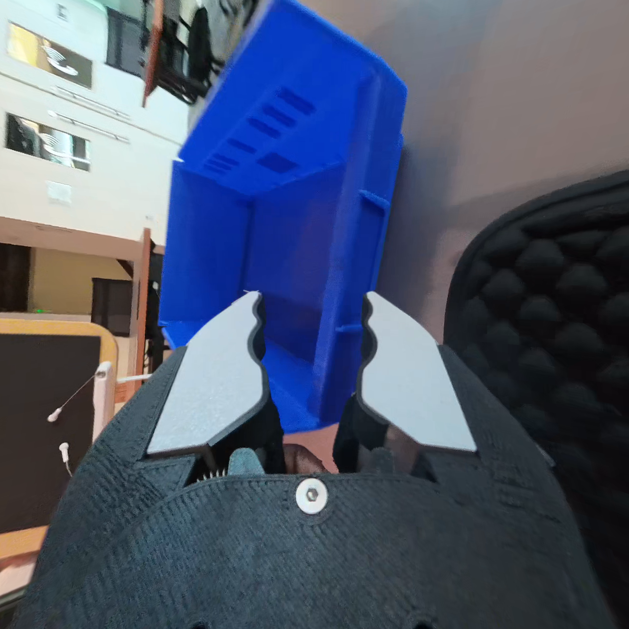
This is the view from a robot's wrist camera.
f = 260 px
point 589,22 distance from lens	0.110 meters
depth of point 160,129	4.126 meters
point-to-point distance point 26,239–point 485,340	5.813 meters
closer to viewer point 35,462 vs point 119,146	point 35,462
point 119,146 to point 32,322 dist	4.870 meters
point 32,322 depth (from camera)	0.384 meters
